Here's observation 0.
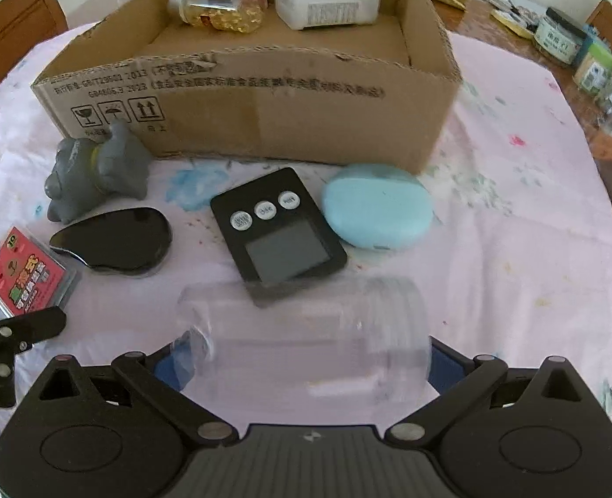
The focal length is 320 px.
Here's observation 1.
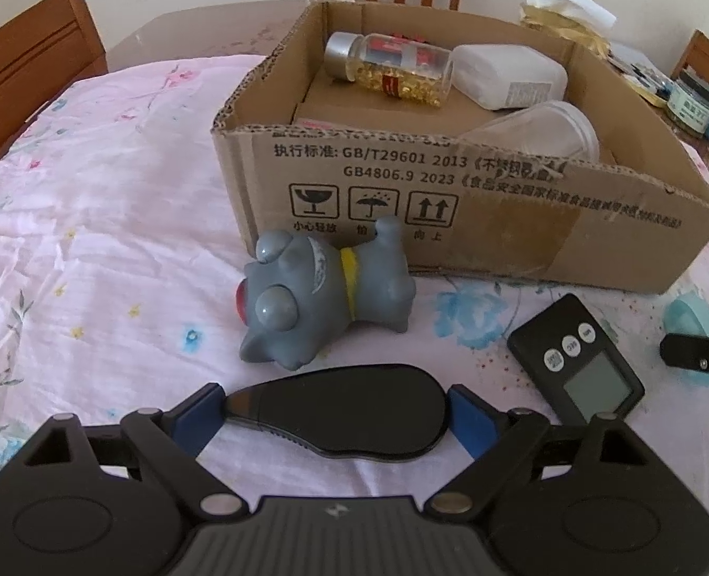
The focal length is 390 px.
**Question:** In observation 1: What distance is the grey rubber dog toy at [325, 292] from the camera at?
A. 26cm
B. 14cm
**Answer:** B

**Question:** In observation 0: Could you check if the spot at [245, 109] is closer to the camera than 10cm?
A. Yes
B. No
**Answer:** B

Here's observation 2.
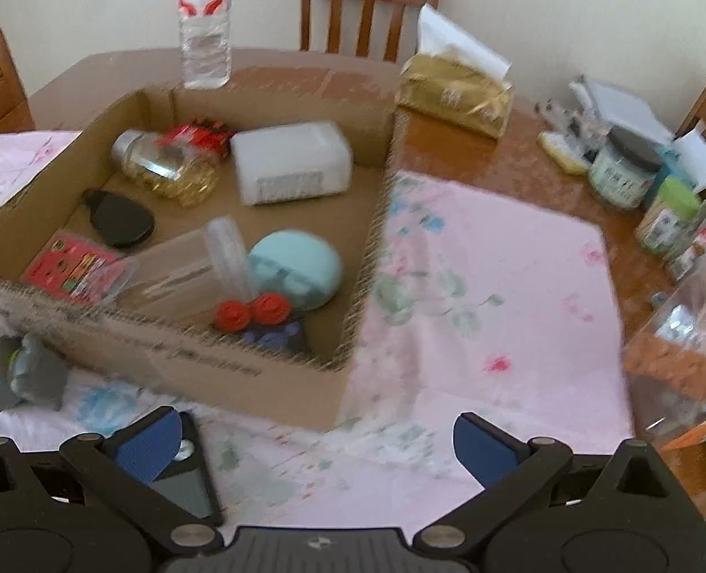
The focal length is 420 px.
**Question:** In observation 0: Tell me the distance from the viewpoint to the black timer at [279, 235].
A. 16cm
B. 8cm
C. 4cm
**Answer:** A

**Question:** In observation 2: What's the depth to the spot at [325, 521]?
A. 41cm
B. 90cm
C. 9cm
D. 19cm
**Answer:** D

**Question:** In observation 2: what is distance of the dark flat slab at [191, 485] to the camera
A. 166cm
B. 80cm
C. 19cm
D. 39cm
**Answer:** C

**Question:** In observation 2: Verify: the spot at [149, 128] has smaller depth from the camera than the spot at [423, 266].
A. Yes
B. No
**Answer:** B

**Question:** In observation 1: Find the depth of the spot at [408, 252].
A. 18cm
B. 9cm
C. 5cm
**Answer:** A

